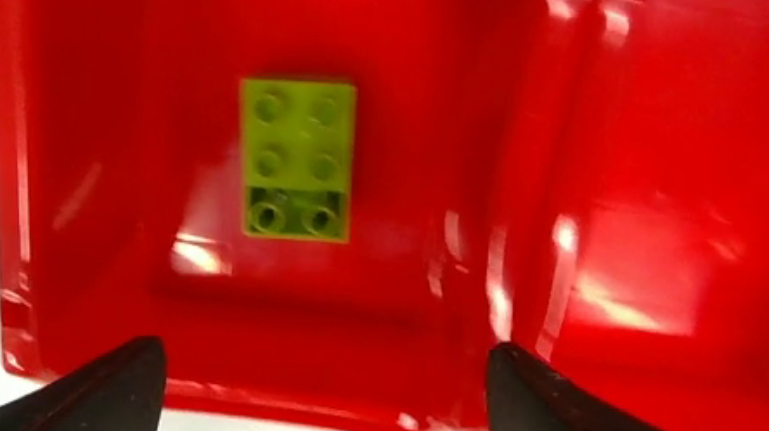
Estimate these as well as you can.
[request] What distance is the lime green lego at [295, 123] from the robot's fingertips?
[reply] 0.078m
